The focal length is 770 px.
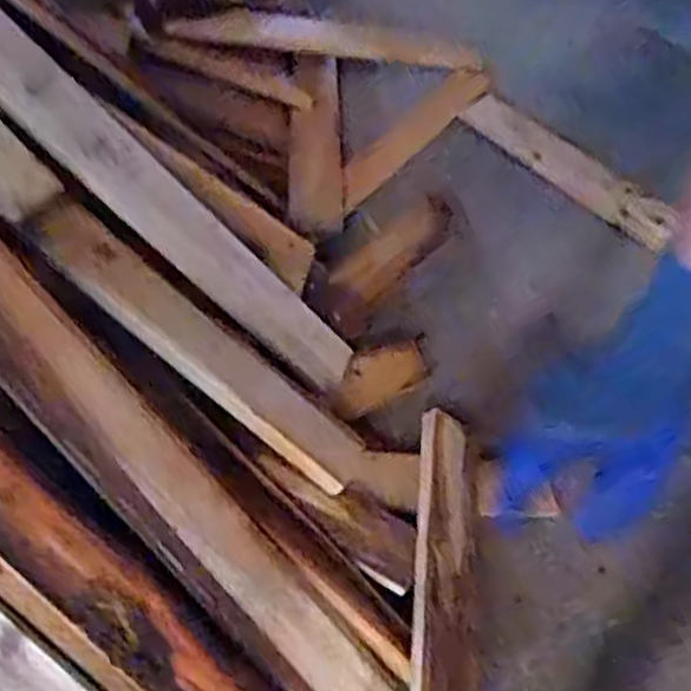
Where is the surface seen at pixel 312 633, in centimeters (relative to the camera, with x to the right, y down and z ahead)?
(-2.2, 18.7, 48.7)

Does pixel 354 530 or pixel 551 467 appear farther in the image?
pixel 551 467

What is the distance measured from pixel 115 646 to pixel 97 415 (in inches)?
5.69

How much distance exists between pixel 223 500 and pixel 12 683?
0.166 metres

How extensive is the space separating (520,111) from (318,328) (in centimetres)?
52.5

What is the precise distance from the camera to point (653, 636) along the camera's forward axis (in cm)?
61.5

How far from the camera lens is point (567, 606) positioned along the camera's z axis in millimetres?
621

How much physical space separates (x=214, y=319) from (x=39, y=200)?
16.6 cm

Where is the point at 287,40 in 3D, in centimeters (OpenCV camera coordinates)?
(-7.3, -37.6, 97.5)

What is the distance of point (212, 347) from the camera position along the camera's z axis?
2.017ft

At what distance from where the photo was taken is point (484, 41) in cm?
109.4

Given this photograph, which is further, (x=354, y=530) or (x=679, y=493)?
(x=679, y=493)

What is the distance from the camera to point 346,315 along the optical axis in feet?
2.456

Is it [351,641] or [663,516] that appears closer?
[351,641]

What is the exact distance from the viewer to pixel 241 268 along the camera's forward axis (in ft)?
2.201

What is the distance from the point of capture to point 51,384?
1.568ft

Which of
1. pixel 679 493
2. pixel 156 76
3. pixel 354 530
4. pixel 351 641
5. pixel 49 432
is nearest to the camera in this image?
pixel 49 432

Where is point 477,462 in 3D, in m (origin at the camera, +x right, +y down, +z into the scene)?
(0.114, 0.102, 0.667)

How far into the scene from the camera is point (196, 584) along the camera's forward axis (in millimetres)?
462

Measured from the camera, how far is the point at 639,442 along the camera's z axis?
0.721 meters

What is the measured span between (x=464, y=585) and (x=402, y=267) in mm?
387

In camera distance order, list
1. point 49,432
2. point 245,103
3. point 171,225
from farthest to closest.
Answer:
point 245,103, point 171,225, point 49,432
